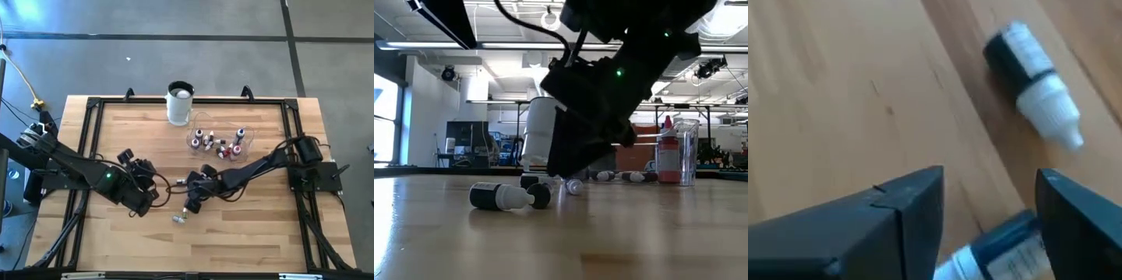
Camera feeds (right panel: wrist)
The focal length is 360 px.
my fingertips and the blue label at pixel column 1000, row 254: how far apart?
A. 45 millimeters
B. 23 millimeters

B

